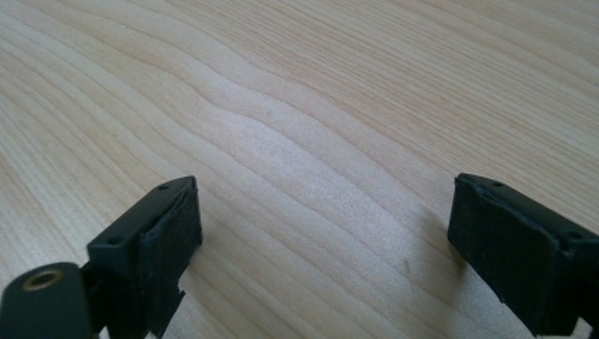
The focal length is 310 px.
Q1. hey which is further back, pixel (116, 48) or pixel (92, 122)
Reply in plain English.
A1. Of the pair pixel (116, 48) and pixel (92, 122), the one farther out is pixel (116, 48).

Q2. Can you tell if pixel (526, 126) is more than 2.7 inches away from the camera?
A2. Yes

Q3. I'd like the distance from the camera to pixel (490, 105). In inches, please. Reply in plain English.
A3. Pixel (490, 105) has a depth from the camera of 5.1 inches.

